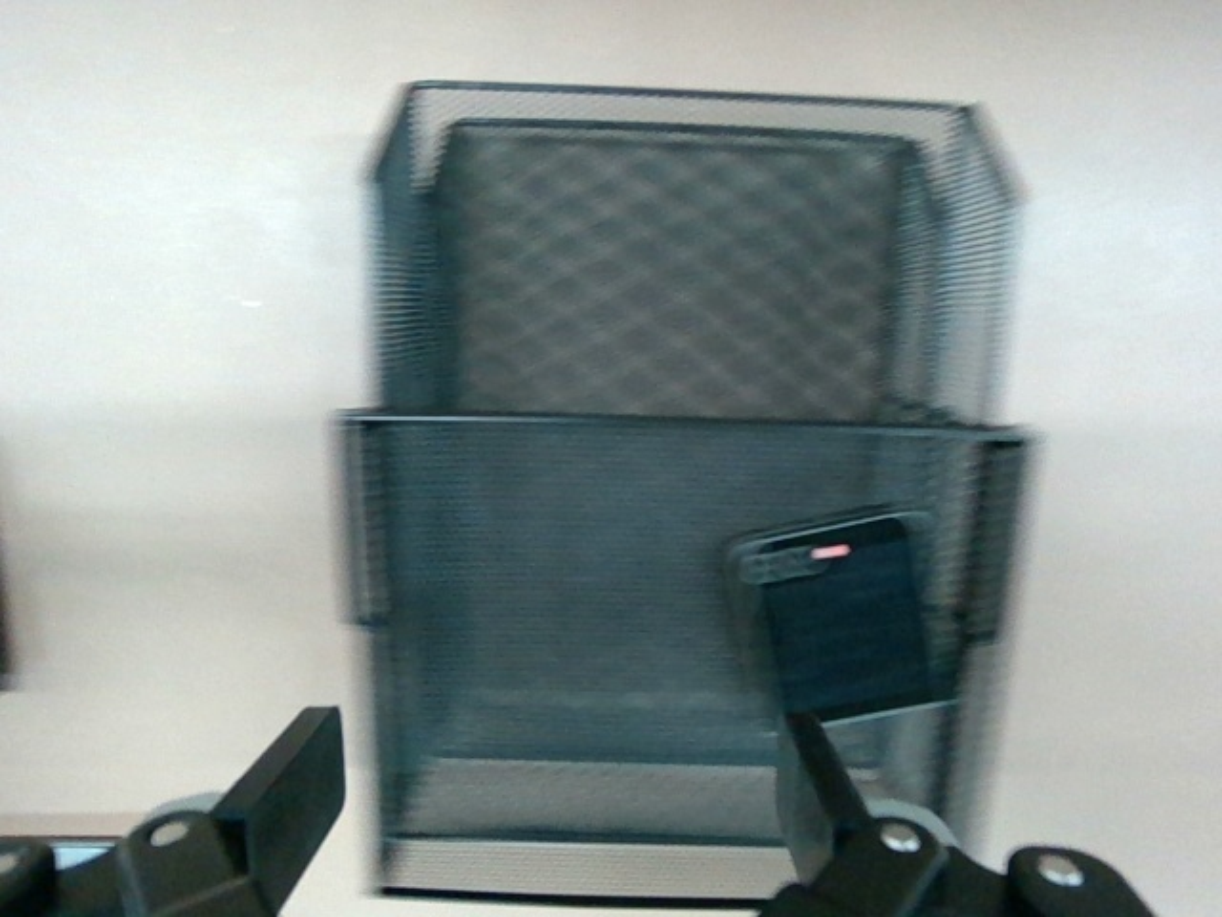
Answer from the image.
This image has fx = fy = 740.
**Question:** Give your best guess for how wide the phone is. Report lengths in mm.
**Answer:** About 69 mm

**Question:** Estimate the camera's range to the phone. Report lengths in mm.
**Answer:** About 290 mm

